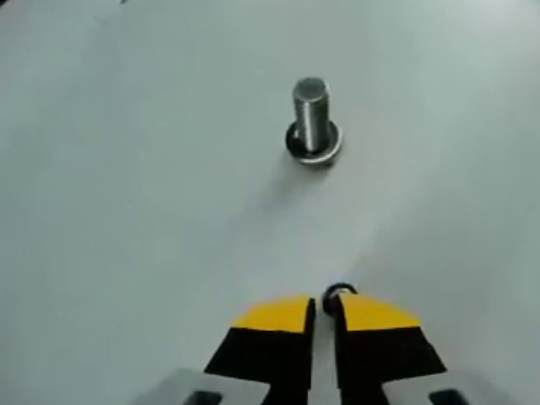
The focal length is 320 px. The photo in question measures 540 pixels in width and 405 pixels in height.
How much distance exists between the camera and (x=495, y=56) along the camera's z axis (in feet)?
0.73

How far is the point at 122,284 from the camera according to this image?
21.1 centimetres

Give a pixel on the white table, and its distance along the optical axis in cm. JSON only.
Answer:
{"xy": [117, 88], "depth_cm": 27.9}

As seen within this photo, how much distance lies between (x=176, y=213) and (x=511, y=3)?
0.42 meters

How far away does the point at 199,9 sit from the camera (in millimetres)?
303

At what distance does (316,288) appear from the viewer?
19.0 cm

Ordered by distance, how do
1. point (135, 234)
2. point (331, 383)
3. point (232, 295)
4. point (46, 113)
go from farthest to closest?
point (46, 113) > point (135, 234) > point (232, 295) > point (331, 383)

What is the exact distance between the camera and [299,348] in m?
0.07

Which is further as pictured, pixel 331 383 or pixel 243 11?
pixel 243 11

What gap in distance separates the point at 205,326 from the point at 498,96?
28.7 centimetres

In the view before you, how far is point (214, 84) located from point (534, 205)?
27.6cm

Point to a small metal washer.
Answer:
(340,298)

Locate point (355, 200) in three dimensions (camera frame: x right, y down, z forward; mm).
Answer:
(56, 0, 205)

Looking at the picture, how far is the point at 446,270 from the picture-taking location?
178 mm

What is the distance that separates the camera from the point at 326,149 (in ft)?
0.67

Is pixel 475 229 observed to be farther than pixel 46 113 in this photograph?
No

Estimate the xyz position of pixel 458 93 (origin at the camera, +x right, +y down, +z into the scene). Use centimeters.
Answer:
(15.3, -8.6, 21.7)

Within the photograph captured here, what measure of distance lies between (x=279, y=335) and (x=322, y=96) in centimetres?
12.0

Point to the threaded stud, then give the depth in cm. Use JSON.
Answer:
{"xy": [311, 117], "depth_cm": 16.9}

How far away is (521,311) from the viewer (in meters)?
0.16
